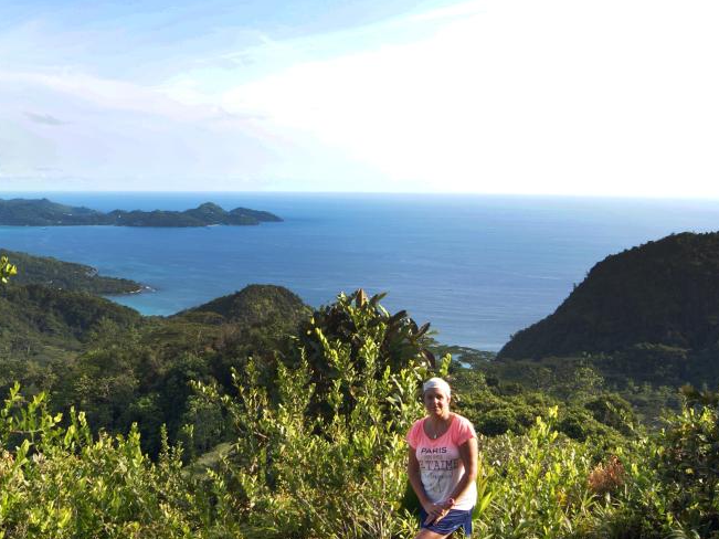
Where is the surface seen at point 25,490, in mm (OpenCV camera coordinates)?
(-2874, 1903, 6139)

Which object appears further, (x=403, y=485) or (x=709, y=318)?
(x=709, y=318)

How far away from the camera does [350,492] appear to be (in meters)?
6.07

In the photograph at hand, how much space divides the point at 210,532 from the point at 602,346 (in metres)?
66.3

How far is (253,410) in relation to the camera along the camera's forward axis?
7667 mm

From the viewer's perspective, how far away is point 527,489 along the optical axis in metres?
6.47

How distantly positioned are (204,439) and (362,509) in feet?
87.8

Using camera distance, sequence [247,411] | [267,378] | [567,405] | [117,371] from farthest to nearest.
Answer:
[117,371] > [567,405] > [267,378] > [247,411]

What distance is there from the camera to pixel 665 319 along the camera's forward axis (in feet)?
221

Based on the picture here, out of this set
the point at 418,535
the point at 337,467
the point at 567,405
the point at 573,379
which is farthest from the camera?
the point at 573,379

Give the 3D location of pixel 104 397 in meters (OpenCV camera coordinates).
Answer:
(-14.38, 7.16, 39.79)

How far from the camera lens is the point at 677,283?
70477mm

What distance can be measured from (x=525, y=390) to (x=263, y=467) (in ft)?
110

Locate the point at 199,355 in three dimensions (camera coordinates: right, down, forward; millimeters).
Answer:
(-9453, 5030, 41510)

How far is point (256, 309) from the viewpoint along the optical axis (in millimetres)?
77995

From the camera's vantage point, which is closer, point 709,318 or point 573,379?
point 573,379

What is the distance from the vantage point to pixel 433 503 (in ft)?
16.9

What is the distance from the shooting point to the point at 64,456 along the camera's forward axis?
709cm

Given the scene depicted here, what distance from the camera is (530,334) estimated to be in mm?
74089

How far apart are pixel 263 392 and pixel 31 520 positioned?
2.78 metres

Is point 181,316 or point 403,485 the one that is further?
point 181,316

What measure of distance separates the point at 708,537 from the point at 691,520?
492mm

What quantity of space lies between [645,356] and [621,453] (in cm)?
5740
